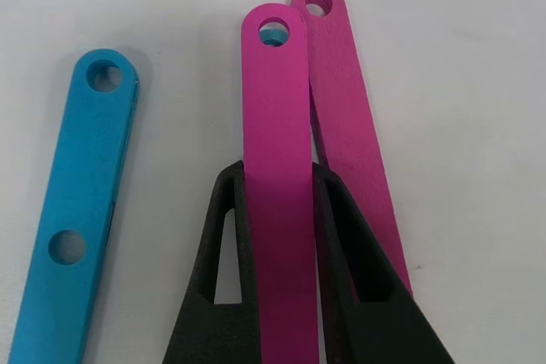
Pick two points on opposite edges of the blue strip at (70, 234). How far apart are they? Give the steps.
Real size ~ 1.9 cm
Edges: (39, 227), (105, 242)
Apparent size = sqrt((105 - 39)**2 + (242 - 227)**2) = 68 px
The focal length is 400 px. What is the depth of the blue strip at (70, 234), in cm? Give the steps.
Depth = focal length * real size / apparent size = 400 * 1.9 / 68 = 11.2 cm
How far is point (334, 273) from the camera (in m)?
0.08
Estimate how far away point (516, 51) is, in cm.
14.7
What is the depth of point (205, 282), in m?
0.09
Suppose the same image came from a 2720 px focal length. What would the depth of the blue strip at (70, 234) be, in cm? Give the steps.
Depth = focal length * real size / apparent size = 2720 * 1.9 / 68 = 76.0 cm
